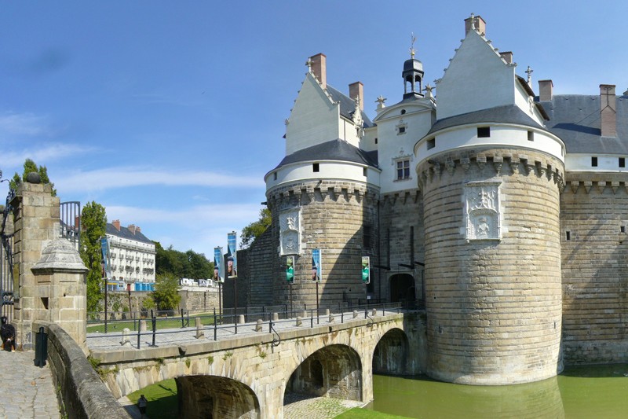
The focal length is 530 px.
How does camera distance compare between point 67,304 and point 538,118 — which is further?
point 538,118

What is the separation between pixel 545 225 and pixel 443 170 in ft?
18.4

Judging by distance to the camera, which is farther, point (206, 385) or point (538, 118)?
point (538, 118)

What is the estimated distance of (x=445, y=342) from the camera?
25.9m

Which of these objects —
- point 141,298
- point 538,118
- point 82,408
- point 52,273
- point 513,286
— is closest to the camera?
point 82,408

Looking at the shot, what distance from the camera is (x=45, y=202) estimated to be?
39.0ft

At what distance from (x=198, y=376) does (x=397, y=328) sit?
1271cm

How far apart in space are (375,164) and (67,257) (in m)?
26.1

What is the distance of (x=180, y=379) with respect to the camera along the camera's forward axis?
66.1ft

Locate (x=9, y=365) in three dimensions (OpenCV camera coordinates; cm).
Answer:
(-585, 299, 1017)

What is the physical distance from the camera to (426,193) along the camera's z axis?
91.8 feet

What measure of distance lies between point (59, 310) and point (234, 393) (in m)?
8.13

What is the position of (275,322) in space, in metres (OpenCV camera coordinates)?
(-1.51, 4.40, 20.67)

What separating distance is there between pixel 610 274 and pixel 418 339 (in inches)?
456

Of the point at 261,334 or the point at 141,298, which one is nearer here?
the point at 261,334

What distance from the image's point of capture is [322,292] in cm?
3023

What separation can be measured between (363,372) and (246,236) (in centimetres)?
4518

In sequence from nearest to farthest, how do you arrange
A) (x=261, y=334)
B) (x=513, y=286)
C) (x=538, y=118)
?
(x=261, y=334) → (x=513, y=286) → (x=538, y=118)

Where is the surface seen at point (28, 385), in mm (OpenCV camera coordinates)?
(-4680, 2884, 8703)

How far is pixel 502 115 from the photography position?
26.4 m

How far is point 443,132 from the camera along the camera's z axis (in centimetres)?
2677

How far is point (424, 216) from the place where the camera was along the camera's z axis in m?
28.6

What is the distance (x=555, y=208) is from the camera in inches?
1072
